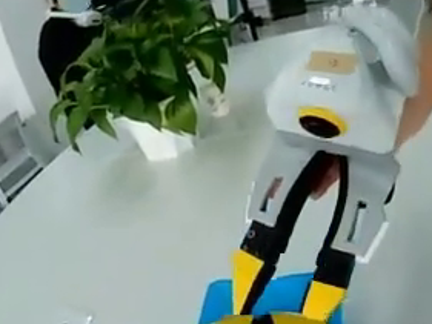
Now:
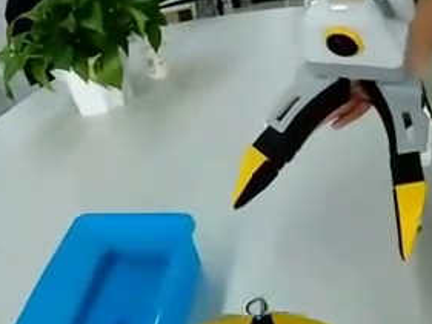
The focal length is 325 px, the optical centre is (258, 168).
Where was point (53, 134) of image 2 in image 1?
[121, 182]
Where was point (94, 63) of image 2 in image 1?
[165, 110]
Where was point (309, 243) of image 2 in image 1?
[428, 277]
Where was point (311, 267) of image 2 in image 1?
out of view
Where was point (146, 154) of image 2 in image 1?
[240, 202]
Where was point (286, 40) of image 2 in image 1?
hidden
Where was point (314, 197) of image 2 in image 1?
[421, 233]
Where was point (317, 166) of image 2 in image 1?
[414, 202]
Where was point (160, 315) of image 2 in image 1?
out of view
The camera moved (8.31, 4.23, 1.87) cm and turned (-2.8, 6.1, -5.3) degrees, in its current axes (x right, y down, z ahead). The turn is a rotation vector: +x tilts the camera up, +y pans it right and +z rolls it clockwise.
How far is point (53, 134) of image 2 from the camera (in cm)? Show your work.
Match in image 1: (121, 182)
Lens distortion: too large to triangulate
Depth ≈ 59.4 cm
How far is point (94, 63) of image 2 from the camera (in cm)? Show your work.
Match in image 1: (165, 110)
Lens distortion: too large to triangulate
Depth ≈ 51.8 cm
